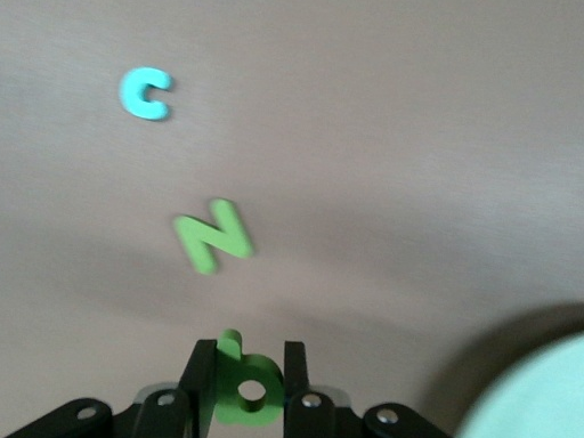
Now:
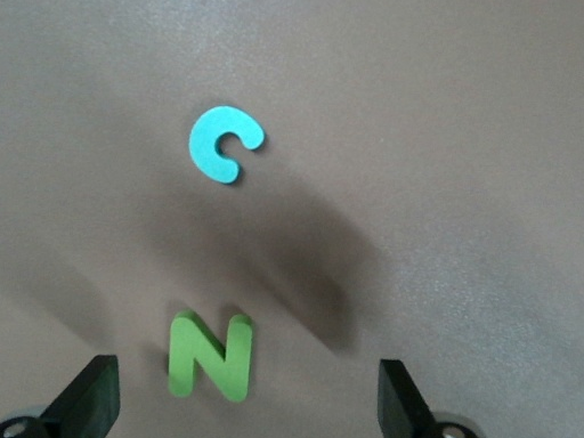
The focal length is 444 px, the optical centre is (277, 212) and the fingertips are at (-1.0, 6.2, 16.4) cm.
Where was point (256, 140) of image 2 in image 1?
[166, 83]
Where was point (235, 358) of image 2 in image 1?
[230, 228]
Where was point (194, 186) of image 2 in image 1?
[143, 132]
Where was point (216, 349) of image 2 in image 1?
[213, 228]
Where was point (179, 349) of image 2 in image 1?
[188, 240]
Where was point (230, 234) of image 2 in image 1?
[182, 151]
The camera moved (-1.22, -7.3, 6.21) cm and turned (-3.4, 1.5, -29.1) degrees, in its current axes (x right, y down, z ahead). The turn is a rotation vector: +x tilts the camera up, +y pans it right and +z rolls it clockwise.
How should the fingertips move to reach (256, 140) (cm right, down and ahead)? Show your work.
Same point in image 1: (166, 83)
Lens distortion: small
Corrected for the turn = (166, 83) rotated by (3.4, -1.5, 29.1) degrees = (237, 12)
Shift in y = 12 - 140 = -128 px
Pixels from centre = 12 - 212 = -200 px
Depth = (focal length * move down - pixels from centre * move ahead) / shift = (444 * (-7.3) - (-200) * 6.21) / (-128) = (-3241.2 - (-1242)) / (-128) = -1999.2 / (-128) = 15.6 cm
Right of the camera = (x - centre x) * depth / focal length = (256 - 277) * 15.6 / 444 = -0.7 cm
Down from the camera = (y - centre y) * depth / focal length = (140 - 212) * 15.6 / 444 = -2.5 cm
From the fingertips = (right, down, depth) - fingertips = (-0.7, -2.5, 15.6) - (-1.0, 6.2, 16.4) = (0.3, -8.7, -0.8) cm
Between the fingers? no
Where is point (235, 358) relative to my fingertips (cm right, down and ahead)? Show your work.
Same point in image 1: (230, 228)
Lens distortion: small
Corrected for the turn = (230, 228) rotated by (3.4, -1.5, 29.1) degrees = (223, 175)
Shift in y = 175 - 358 = -183 px
Pixels from centre = 175 - 212 = -37 px
Depth = (focal length * move down - pixels from centre * move ahead) / shift = (444 * (-7.3) - (-37) * 6.21) / (-183) = (-3241.2 - (-229.77)) / (-183) = -3011.43 / (-183) = 16.5 cm
Right of the camera = (x - centre x) * depth / focal length = (235 - 277) * 16.5 / 444 = -1.6 cm
Down from the camera = (y - centre y) * depth / focal length = (358 - 212) * 16.5 / 444 = 5.4 cm
From the fingertips = (right, down, depth) - fingertips = (-1.6, 5.4, 16.5) - (-1.0, 6.2, 16.4) = (-0.6, -0.8, 0.1) cm
Between the fingers? yes
